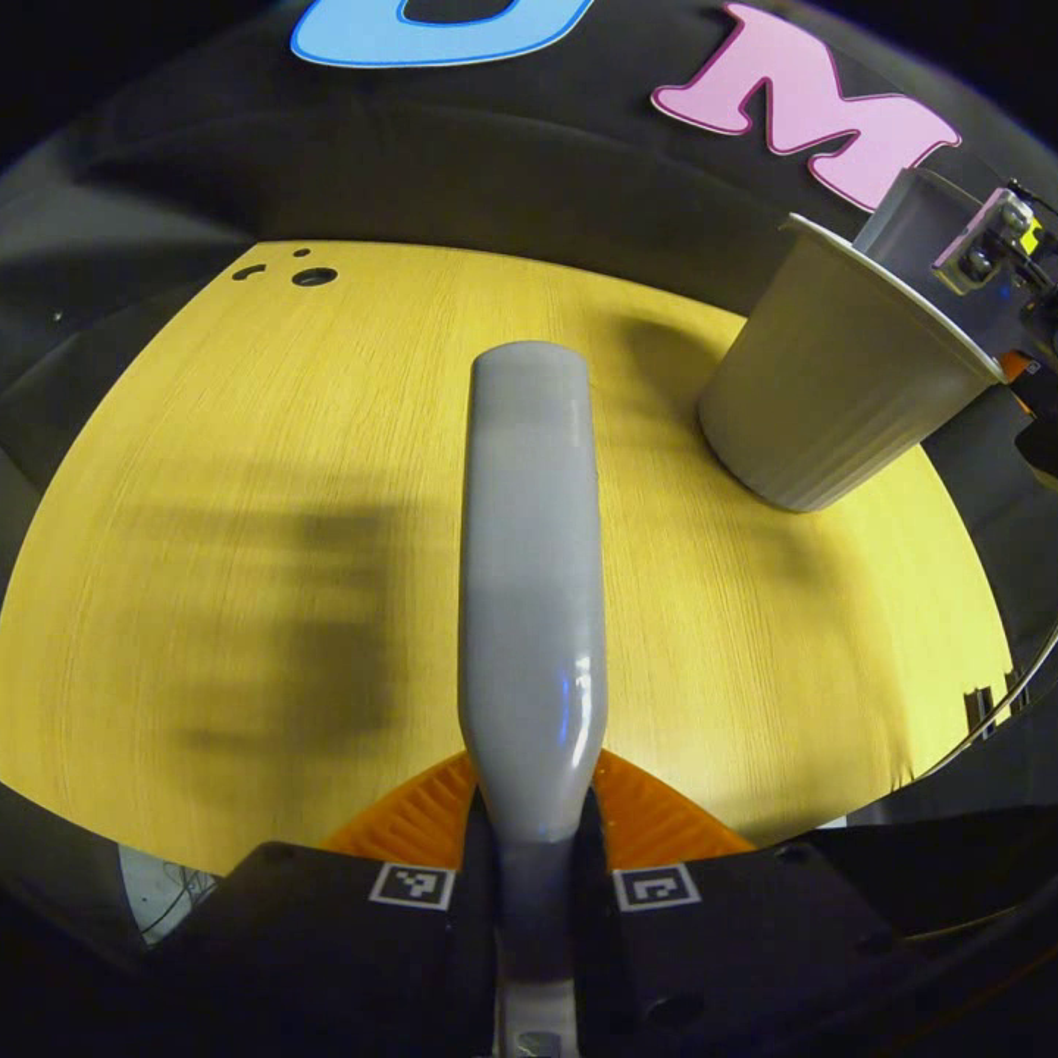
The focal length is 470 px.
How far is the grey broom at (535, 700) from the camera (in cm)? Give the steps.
Physical size: about 3.3 cm
Opposite edges: (460, 700), (606, 700)
Size in the image = 606 - 460 = 146 px
Distance from the camera = focal length * physical size / size in the image = 470 * 3.3 / 146 = 10.6 cm
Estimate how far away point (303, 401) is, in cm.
32.2
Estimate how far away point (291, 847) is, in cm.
6.4
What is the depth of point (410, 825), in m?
0.087
